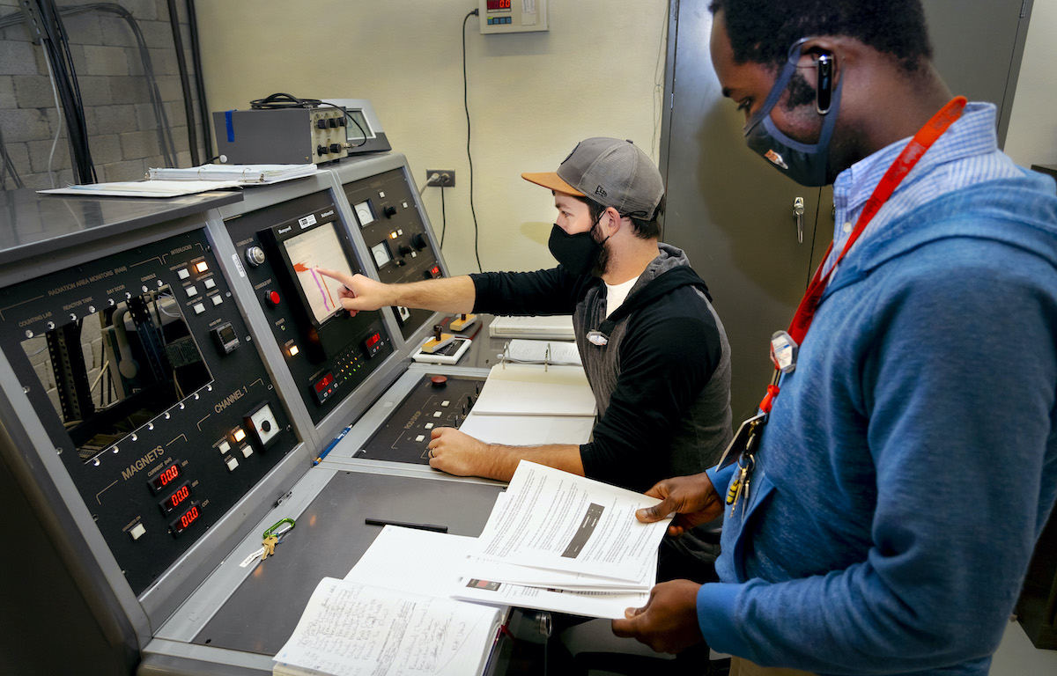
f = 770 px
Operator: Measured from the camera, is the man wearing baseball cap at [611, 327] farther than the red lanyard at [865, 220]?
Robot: yes
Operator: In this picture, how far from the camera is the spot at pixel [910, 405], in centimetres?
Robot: Its depth is about 70.3 cm.
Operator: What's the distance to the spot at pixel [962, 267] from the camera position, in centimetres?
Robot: That's 69.3 cm.
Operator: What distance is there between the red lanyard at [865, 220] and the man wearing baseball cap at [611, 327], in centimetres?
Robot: 77.3 cm or so.
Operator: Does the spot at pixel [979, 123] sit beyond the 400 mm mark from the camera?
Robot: yes
